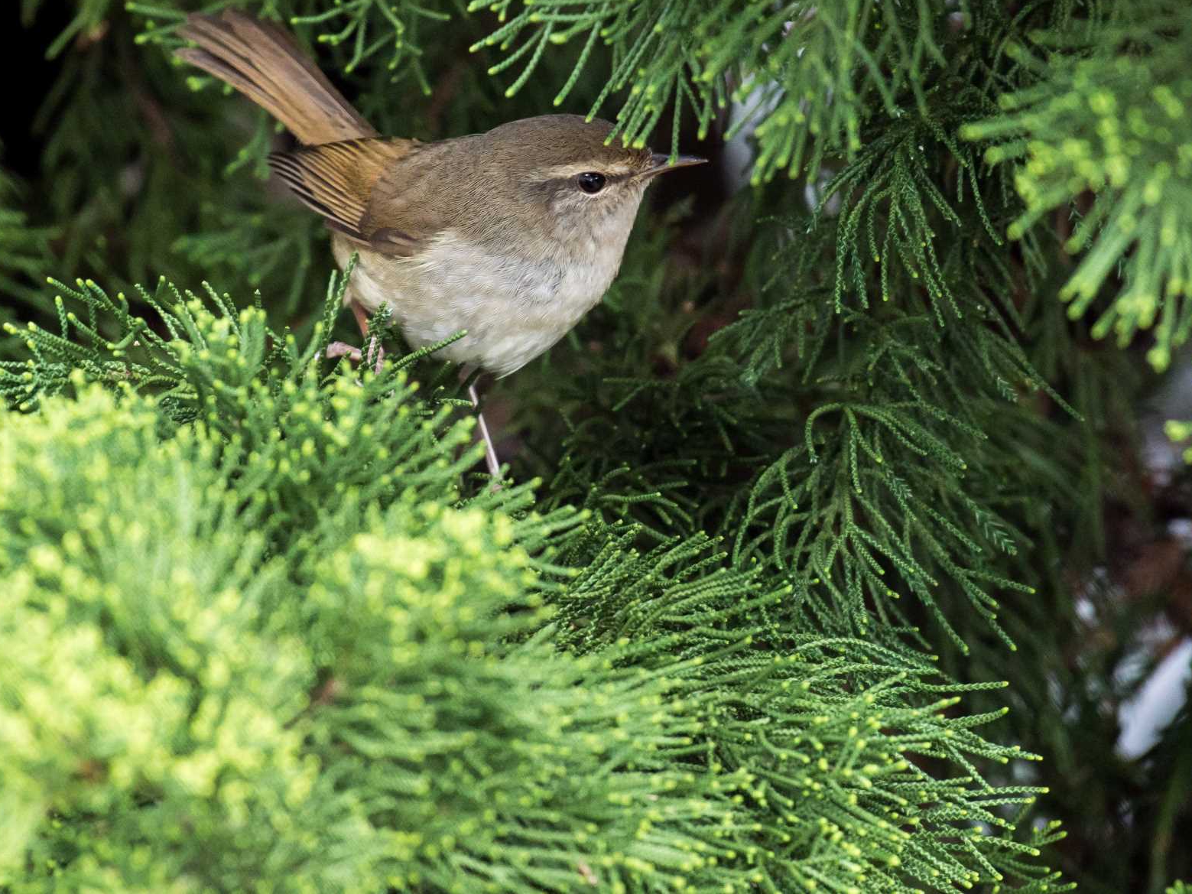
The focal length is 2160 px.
Has the small brown bird at column 446, row 205 got more than 40 inches of space between it and the camera? Write 1 for yes and 0 for no. 0
What's the camera's distance to point column 195, row 151? 19 inches
What's the z-distance of point column 112, row 212 from the camera? 18 inches
What is the distance between the camera and point column 498, row 273? 17 inches
How far into the scene is point column 556, row 136, counting from the camera? 17 inches
